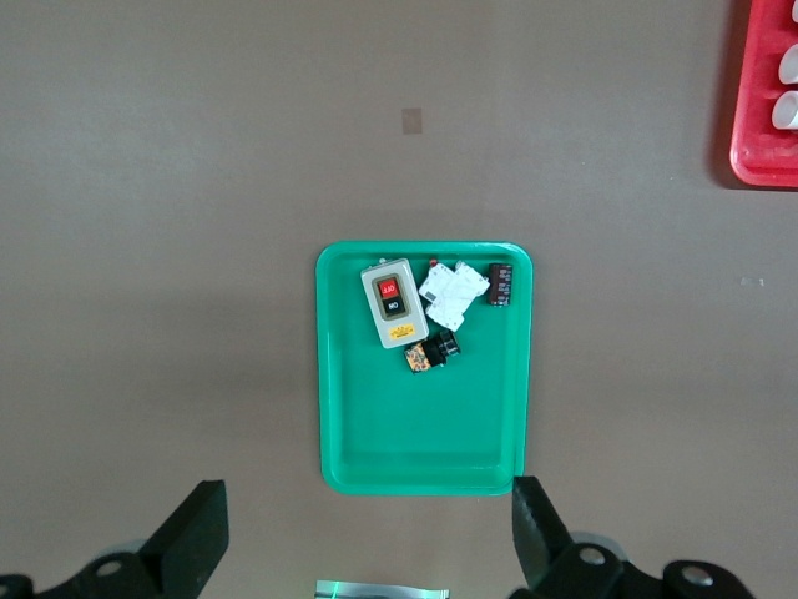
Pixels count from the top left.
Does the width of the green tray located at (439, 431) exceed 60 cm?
No.
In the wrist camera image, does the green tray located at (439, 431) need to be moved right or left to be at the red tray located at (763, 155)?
right
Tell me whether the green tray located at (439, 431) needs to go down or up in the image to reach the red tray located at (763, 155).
up
